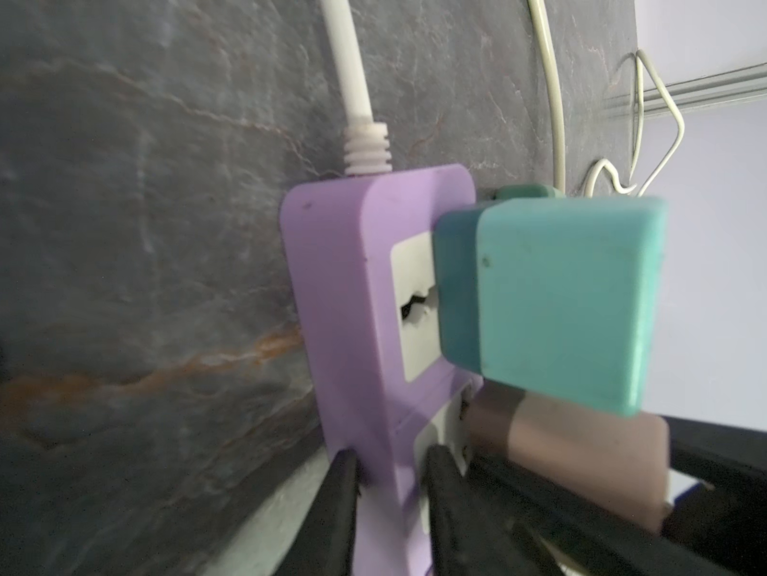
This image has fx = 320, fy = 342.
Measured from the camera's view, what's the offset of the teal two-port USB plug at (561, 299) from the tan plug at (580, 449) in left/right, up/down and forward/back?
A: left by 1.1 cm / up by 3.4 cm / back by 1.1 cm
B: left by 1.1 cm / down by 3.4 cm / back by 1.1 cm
A
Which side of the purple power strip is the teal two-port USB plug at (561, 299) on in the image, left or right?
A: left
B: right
B
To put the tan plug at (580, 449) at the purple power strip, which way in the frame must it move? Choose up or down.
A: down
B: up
B
